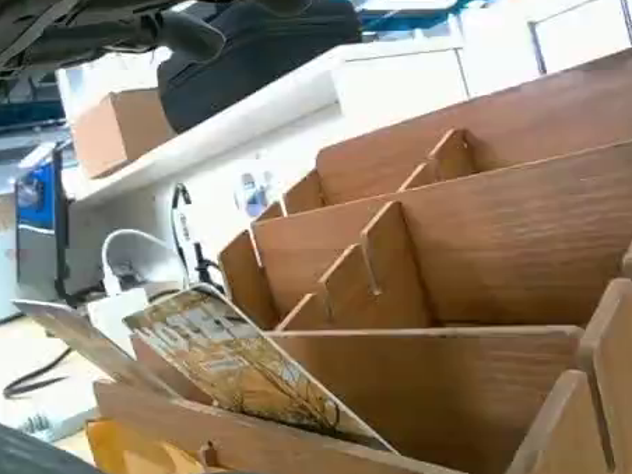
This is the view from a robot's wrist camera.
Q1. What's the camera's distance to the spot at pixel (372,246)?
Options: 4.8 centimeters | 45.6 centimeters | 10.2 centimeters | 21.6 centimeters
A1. 21.6 centimeters

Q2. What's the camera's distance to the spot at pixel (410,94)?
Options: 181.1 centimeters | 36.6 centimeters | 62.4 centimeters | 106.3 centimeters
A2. 62.4 centimeters

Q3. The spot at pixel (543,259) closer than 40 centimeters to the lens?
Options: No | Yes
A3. Yes

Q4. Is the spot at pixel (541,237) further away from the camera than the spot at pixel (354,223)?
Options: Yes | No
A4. No

